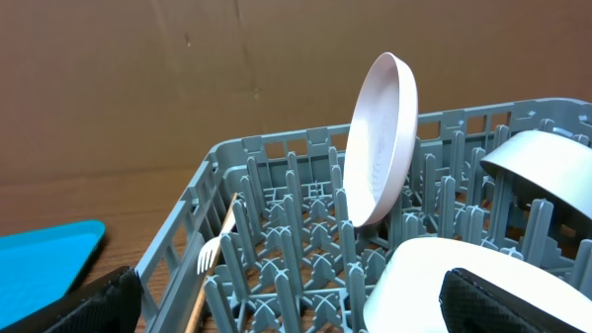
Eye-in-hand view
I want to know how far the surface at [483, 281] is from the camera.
roughly 8.1 cm
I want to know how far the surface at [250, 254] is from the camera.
roughly 35.0 cm
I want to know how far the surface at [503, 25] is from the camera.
roughly 50.9 cm
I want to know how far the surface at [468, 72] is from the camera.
roughly 54.2 cm
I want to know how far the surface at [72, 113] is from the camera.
roughly 64.0 cm
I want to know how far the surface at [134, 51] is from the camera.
roughly 57.4 cm
